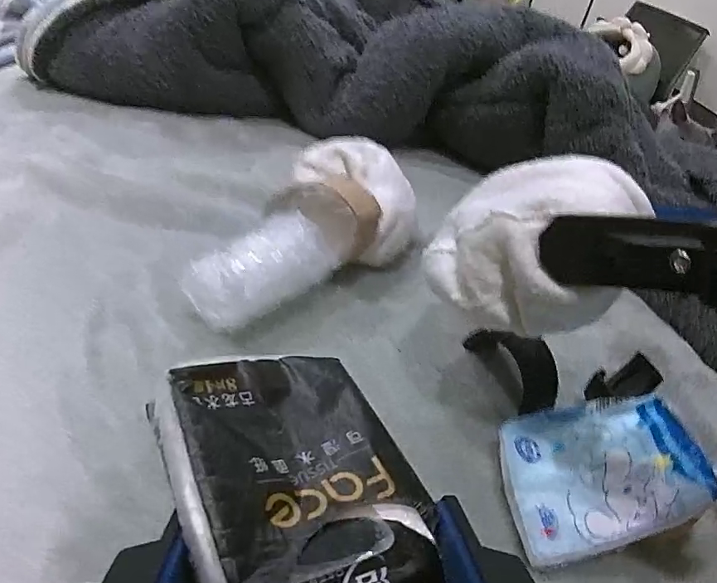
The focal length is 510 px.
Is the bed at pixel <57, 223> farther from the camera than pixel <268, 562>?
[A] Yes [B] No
[A]
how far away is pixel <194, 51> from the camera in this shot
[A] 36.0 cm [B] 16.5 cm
[A]
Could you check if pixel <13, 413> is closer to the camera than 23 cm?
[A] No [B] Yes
[B]
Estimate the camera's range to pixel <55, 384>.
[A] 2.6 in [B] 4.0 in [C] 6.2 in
[C]
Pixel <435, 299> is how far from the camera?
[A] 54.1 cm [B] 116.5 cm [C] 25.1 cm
[C]
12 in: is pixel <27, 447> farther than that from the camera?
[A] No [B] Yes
[A]
